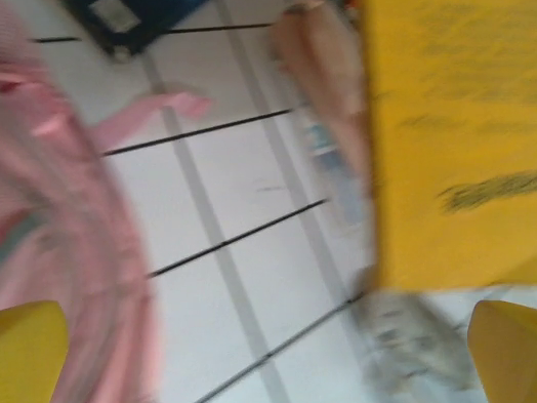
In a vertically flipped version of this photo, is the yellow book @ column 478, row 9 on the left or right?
right
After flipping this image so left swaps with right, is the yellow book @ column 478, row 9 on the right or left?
left
